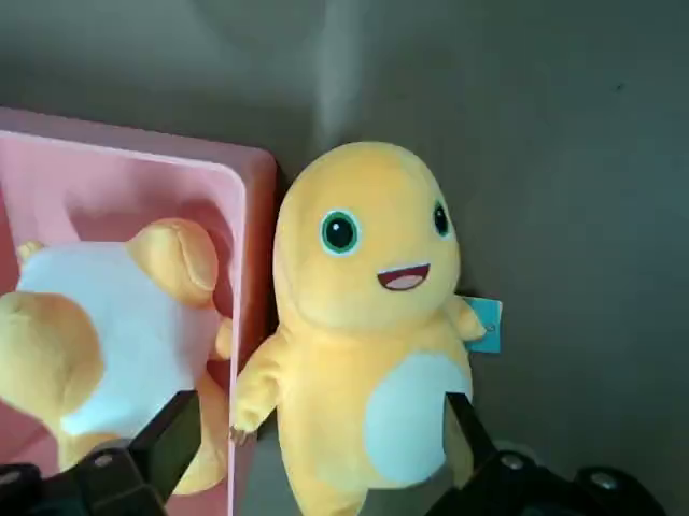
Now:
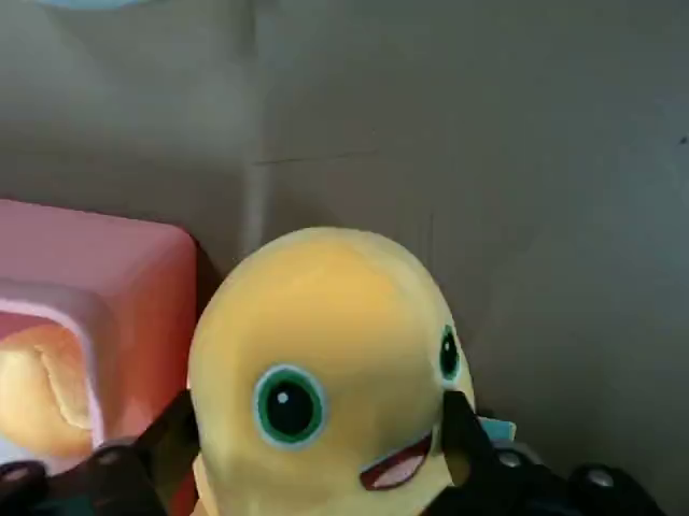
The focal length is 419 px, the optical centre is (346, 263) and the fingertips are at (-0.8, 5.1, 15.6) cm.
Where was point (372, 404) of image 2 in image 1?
[388, 233]
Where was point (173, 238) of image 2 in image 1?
[265, 154]
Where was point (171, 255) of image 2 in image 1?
[264, 164]
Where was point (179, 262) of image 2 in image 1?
[268, 170]
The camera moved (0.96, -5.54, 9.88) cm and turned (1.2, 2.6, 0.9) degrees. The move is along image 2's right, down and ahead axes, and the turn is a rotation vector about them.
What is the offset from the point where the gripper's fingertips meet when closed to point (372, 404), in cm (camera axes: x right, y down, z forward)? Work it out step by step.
In image 1: (388, 233)
Lens distortion: small
Corrected for the turn = (388, 233) rotated by (-1.2, -2.6, -0.9) degrees = (368, 241)
Shift in y = 241 - 404 = -163 px
Pixels from centre = 241 - 263 = -22 px
Depth = (focal length * move down - pixels from centre * move ahead) / shift = (419 * (-5.54) - (-22) * 9.88) / (-163) = (-2321.26 - (-217.36)) / (-163) = -2103.9 / (-163) = 12.9 cm
Right of the camera = (x - centre x) * depth / focal length = (372 - 346) * 12.9 / 419 = 0.8 cm
Down from the camera = (y - centre y) * depth / focal length = (404 - 263) * 12.9 / 419 = 4.3 cm
Offset = (right, down, depth) - fingertips = (0.8, 4.3, 12.9) - (-0.8, 5.1, 15.6) = (1.6, -0.8, -2.7) cm
Between the fingers? maybe
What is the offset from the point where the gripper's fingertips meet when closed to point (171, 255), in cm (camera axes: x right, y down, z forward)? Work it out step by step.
In image 1: (264, 164)
Lens distortion: small
Corrected for the turn = (264, 164) rotated by (-1.2, -2.6, -0.9) degrees = (243, 174)
Shift in y = 174 - 255 = -81 px
Pixels from centre = 174 - 263 = -89 px
Depth = (focal length * move down - pixels from centre * move ahead) / shift = (419 * (-5.54) - (-89) * 9.88) / (-81) = (-2321.26 - (-879.32)) / (-81) = -1441.94 / (-81) = 17.8 cm
Right of the camera = (x - centre x) * depth / focal length = (171 - 346) * 17.8 / 419 = -7.4 cm
Down from the camera = (y - centre y) * depth / focal length = (255 - 263) * 17.8 / 419 = -0.3 cm
Offset = (right, down, depth) - fingertips = (-7.4, -0.3, 17.8) - (-0.8, 5.1, 15.6) = (-6.6, -5.4, 2.2) cm
Between the fingers? no
